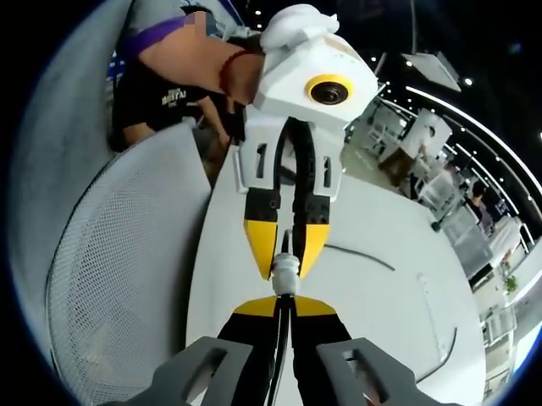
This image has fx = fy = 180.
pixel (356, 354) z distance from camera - 1.8 inches
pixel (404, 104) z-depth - 140.3 inches
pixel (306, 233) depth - 5.2 inches
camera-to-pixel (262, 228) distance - 4.8 inches
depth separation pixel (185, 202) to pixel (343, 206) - 8.6 inches
